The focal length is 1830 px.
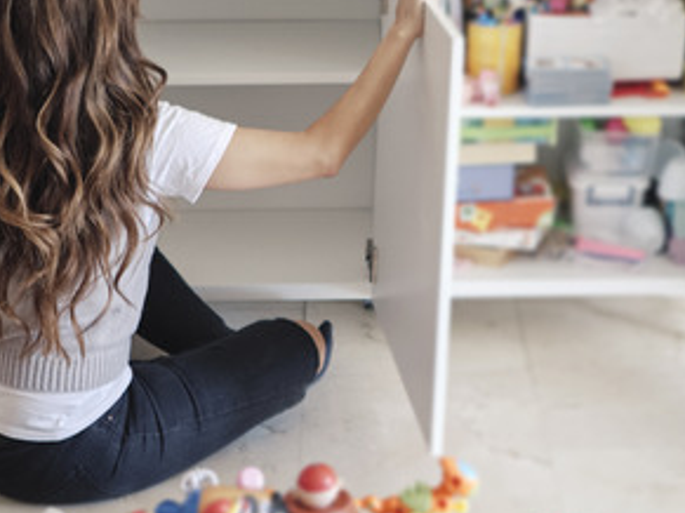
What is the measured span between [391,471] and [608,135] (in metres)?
0.74

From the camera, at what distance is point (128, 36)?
87.2 inches

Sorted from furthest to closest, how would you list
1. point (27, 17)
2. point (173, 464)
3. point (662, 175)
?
point (662, 175) > point (173, 464) > point (27, 17)

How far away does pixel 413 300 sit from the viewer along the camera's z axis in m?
2.52

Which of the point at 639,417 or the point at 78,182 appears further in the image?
the point at 639,417

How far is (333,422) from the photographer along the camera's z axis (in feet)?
8.98

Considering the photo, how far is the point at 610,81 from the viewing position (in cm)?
285

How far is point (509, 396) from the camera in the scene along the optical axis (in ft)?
9.37

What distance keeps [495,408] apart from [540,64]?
54cm

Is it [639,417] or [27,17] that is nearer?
[27,17]

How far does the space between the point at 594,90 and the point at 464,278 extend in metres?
0.37

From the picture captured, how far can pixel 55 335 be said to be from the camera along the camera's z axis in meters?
2.26

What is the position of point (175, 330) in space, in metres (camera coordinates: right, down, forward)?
(-0.25, 0.11, 2.78)

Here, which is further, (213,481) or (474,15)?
(474,15)

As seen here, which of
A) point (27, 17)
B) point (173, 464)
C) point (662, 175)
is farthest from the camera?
point (662, 175)

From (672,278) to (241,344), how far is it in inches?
29.2

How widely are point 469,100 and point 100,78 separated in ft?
2.86

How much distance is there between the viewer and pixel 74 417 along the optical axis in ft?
7.83

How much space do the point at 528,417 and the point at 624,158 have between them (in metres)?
0.51

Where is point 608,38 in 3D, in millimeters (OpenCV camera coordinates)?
(422, -347, 2880)

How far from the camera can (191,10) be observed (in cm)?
310

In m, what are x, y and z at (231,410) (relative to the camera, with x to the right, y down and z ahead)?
(-0.15, 0.22, 2.59)

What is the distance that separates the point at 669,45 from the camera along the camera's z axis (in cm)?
288
